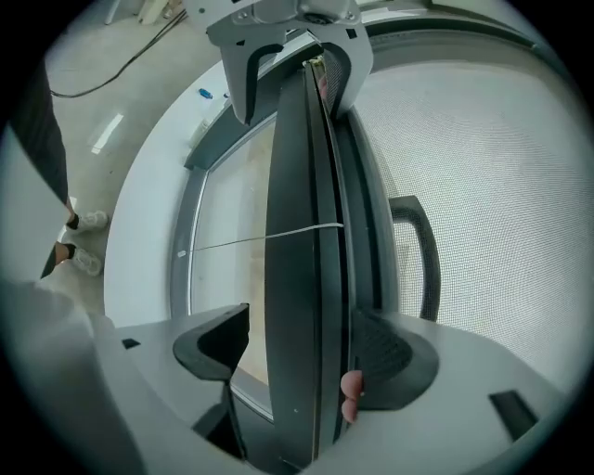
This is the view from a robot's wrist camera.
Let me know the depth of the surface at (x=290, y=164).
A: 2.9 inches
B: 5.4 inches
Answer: B: 5.4 inches
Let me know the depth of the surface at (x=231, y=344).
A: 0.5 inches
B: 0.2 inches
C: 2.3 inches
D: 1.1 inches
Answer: C: 2.3 inches
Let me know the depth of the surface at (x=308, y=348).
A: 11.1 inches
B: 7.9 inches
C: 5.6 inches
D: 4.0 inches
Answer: D: 4.0 inches
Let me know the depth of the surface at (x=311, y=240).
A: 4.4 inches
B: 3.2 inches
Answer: A: 4.4 inches
